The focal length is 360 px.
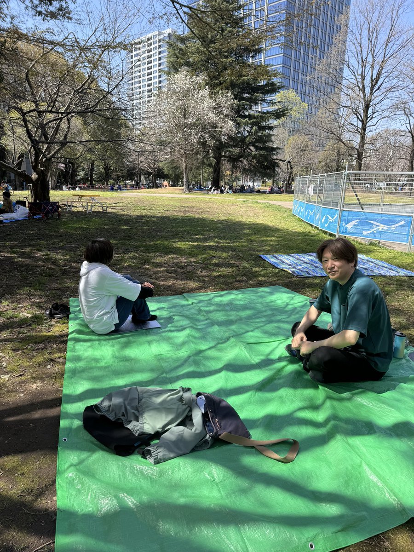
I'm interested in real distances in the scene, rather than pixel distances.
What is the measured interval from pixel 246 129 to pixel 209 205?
56.9ft

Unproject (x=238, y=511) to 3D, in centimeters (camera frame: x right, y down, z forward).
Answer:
(16, 120, 185)

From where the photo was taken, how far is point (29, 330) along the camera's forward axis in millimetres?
4145

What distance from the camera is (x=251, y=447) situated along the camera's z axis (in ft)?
7.51

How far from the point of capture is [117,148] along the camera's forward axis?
1284 centimetres

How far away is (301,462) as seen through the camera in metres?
2.19

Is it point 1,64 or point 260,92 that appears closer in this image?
point 1,64

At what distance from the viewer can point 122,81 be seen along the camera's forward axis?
1112 centimetres

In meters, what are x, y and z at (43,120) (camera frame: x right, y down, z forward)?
(-5.66, -5.39, 12.60)

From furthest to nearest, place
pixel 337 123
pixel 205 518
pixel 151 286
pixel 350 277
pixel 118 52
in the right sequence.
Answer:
pixel 337 123 > pixel 118 52 > pixel 151 286 > pixel 350 277 > pixel 205 518

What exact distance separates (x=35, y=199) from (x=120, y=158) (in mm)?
4013

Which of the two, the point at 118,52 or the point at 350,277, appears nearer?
the point at 350,277

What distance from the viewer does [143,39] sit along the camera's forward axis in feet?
36.6

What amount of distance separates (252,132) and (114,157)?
2188cm

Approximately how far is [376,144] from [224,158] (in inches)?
583

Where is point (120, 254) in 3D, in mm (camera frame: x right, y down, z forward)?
(-1972, -486, 8258)

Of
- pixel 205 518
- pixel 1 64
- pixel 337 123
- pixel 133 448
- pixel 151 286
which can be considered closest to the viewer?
pixel 205 518

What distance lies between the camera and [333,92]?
24.8 meters

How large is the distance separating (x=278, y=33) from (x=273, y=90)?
34.2m

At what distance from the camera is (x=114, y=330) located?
12.9 ft

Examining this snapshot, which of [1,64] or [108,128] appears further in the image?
[108,128]

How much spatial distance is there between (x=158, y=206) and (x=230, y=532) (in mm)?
20079

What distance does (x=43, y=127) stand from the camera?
11.5m
